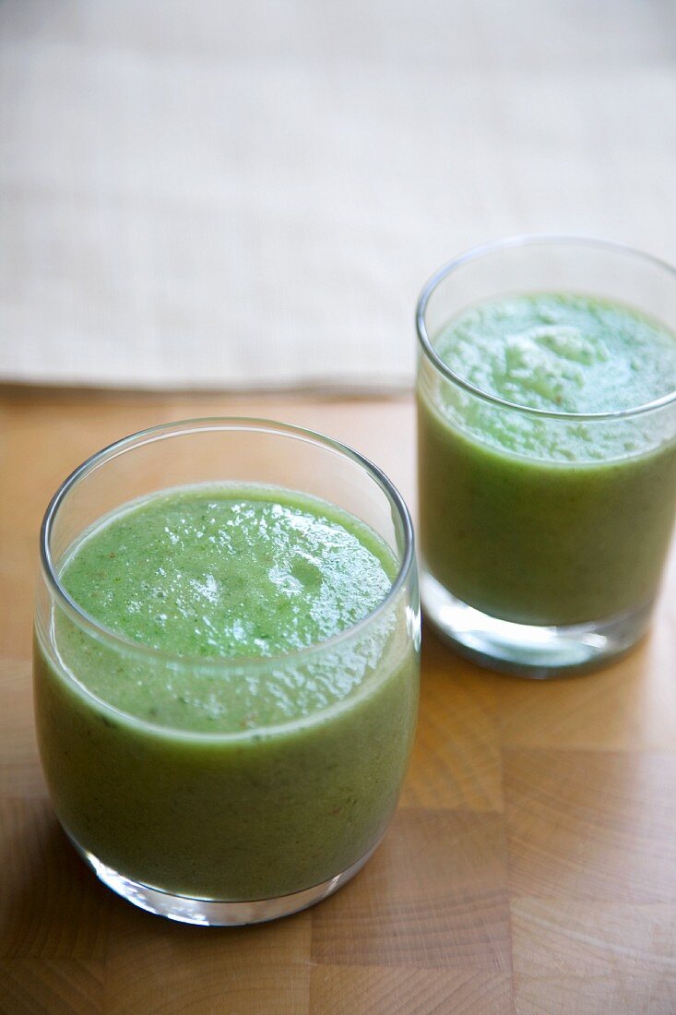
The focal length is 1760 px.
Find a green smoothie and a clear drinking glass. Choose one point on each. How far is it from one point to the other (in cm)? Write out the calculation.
Green smoothie: pixel (228, 692), depth: about 35.5 cm
Clear drinking glass: pixel (225, 781), depth: about 36.0 cm
Difference in the image plane: about 1.9 cm
Depth difference = 36.0 - 35.5 = 0.5 cm
Distance = sqrt(difference in the image plane^2 + depth difference^2) = sqrt(1.9^2 + 0.5^2) = 2.0 cm
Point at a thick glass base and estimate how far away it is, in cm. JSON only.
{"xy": [216, 906], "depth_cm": 39.3}
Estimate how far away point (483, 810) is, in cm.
43.2
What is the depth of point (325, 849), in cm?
38.3
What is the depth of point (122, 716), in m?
0.359
